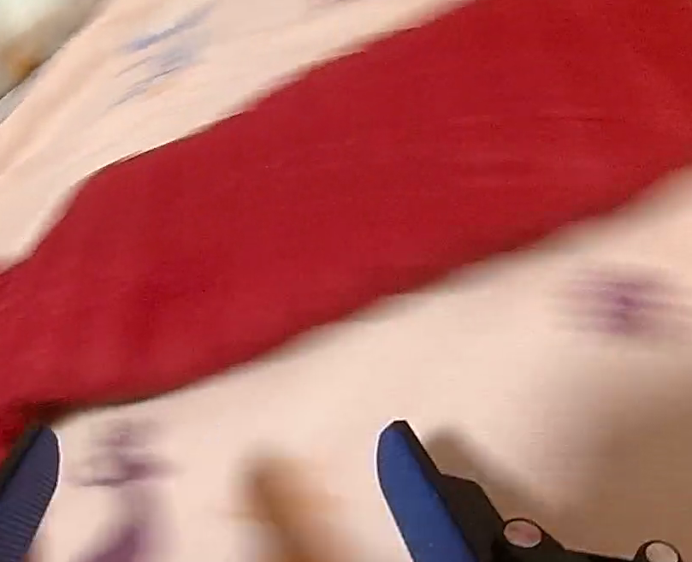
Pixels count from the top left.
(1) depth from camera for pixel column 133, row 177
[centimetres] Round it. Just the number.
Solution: 26
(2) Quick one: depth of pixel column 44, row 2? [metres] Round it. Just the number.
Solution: 0.50
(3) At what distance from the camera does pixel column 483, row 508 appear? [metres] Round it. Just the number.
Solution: 0.09
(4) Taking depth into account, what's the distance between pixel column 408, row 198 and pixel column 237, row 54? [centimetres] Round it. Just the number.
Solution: 26
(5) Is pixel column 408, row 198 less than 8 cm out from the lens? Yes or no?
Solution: No
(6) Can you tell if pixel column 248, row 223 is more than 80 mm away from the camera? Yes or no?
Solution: Yes
